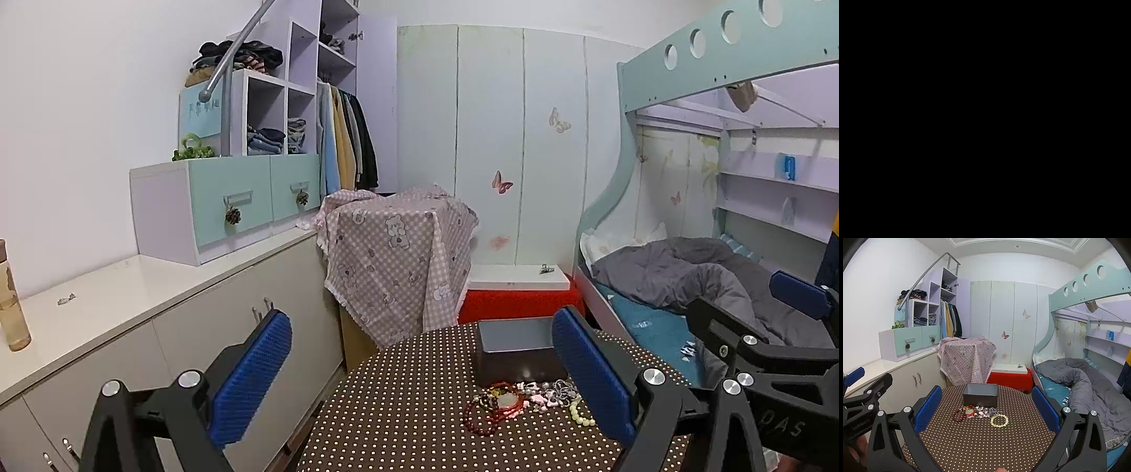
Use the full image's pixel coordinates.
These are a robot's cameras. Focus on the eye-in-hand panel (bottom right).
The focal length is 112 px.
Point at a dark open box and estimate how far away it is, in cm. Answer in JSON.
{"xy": [981, 396], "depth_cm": 42.0}
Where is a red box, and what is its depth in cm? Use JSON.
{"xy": [1010, 379], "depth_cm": 160.6}
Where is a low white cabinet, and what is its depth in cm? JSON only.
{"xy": [902, 367], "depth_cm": 71.2}
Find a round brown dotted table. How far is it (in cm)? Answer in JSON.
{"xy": [983, 445], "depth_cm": 25.2}
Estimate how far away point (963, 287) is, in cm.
163.7
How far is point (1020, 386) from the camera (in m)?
1.609
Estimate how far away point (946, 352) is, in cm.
126.8
